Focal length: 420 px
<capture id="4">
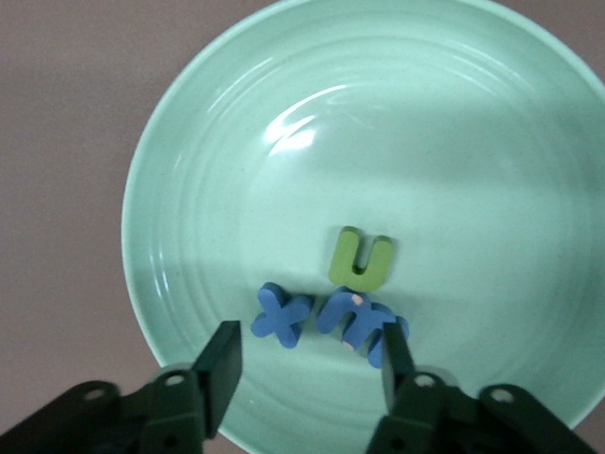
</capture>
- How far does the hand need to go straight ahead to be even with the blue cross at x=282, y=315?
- Close to 19 mm.
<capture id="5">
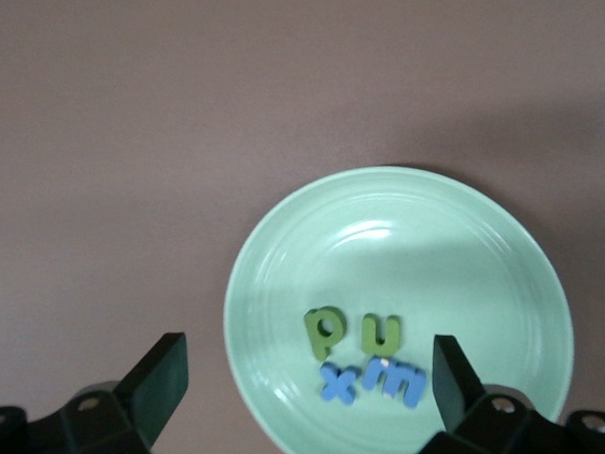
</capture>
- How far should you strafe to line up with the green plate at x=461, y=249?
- Approximately 84 mm right.
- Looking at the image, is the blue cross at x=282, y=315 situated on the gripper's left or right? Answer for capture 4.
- Left, I think.
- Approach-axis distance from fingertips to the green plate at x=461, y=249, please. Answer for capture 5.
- Roughly 83 mm ahead of the tips.
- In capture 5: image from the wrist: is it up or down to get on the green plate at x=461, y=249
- Up, as the camera sees it.
